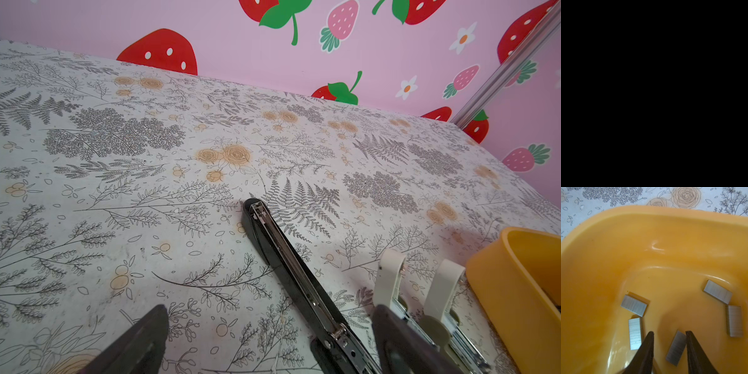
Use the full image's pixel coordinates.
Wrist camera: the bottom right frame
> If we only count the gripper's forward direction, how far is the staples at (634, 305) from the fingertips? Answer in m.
About 0.024 meters, forward only.
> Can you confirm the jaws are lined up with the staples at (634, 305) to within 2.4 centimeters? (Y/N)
N.
